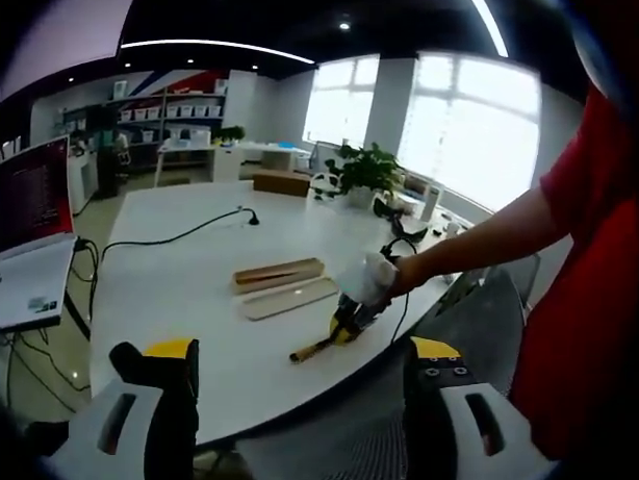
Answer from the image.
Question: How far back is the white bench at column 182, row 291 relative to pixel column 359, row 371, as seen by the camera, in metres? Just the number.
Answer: 0.062

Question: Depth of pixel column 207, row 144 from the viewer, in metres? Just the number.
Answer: 2.777

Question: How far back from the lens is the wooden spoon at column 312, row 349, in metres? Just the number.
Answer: 0.364

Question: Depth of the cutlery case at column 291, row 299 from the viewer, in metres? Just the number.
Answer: 0.476

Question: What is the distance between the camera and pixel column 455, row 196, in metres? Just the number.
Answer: 2.153

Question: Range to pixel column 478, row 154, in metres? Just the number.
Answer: 1.866

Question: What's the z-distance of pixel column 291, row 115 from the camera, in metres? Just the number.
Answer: 4.667

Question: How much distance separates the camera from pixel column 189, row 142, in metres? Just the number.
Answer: 2.676

